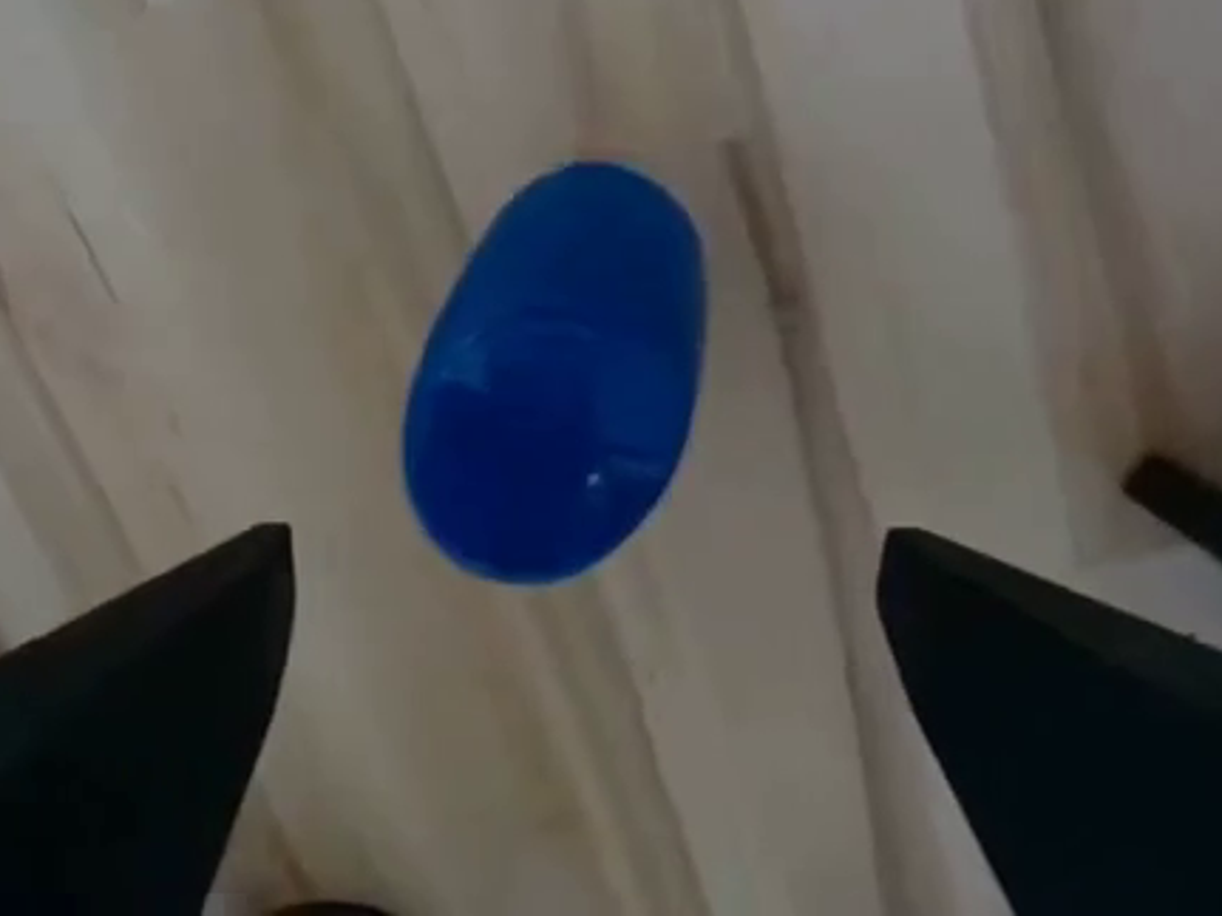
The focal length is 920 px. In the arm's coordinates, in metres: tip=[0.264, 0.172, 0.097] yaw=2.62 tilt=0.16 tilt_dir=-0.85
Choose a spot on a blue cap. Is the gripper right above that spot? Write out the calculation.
Blue cap: at (559, 370)
Where the gripper would land: (620, 506)
Offset right in the image ≈ -0.008 m
Offset up in the image ≈ 0.021 m
Image right, in the arm's axes = (cos(yaw), sin(yaw)) = (cos(2.62), sin(2.62)) = (-0.867, 0.498)
Image up, in the arm's axes = (-sin(yaw), cos(yaw)) = (-0.498, -0.867)
Move = offset right × image right + offset up × image up = -0.008 × (-0.867, 0.498) + 0.021 × (-0.498, -0.867) = (-0.004, -0.022) m
Target = tip + move = (0.264, 0.172) + (-0.004, -0.022) = (0.260, 0.150) m
Distance to move = √((-0.004)² + (-0.022)²) = 0.022 m
Lined up (within 0.02 m)? 0.022 ≥ 0.02, so no
